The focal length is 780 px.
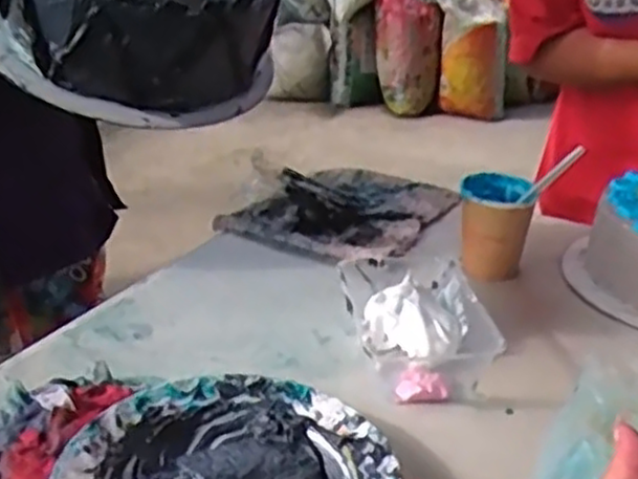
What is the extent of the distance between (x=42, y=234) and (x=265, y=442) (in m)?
0.410

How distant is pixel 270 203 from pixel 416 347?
1.096ft

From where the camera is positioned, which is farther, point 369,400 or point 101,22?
point 369,400

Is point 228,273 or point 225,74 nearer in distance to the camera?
point 225,74

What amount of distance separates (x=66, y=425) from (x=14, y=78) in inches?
9.89

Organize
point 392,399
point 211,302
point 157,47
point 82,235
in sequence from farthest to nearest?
1. point 82,235
2. point 211,302
3. point 392,399
4. point 157,47

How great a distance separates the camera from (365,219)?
0.890 meters

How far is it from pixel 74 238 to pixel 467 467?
1.706ft

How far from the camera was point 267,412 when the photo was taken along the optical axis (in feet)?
1.866

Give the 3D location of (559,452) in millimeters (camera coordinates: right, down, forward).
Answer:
(175, 155, 568)

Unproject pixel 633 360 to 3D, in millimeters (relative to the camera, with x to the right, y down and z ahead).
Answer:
(261, 101, 657)

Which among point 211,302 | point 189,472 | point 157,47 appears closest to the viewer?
point 189,472

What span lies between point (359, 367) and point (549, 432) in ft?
0.537

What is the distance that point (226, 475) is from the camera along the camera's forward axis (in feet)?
1.653

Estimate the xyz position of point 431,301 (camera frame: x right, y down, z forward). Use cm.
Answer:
(10.0, 5.6, 70.4)

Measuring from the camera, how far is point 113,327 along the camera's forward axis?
2.255 feet

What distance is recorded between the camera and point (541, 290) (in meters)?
0.793

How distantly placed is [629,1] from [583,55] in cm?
8.3

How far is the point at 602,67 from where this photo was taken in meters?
0.933

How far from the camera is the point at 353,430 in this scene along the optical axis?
0.548m

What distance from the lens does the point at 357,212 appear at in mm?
899

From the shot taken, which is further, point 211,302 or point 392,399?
point 211,302

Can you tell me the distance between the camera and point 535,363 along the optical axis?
0.663 metres
